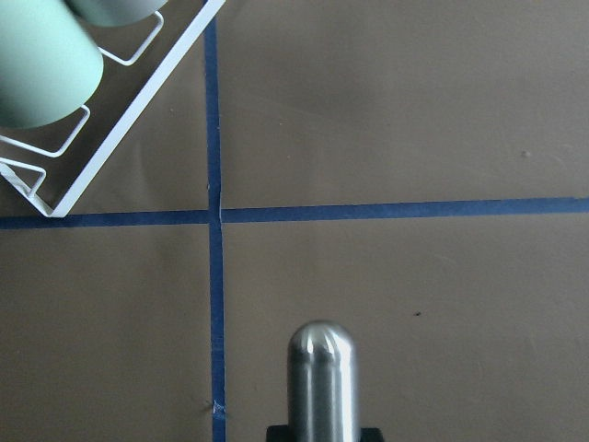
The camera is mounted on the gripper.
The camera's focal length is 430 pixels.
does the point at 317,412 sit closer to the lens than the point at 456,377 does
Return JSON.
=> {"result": true}
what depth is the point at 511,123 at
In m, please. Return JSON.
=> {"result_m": 0.271}
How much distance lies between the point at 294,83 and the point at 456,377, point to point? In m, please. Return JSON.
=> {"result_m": 0.221}
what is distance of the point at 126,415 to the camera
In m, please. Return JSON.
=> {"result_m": 0.310}
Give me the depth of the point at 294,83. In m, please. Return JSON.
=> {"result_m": 0.298}
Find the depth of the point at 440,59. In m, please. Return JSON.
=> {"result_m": 0.280}
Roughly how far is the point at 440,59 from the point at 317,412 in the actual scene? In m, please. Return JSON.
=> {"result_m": 0.241}
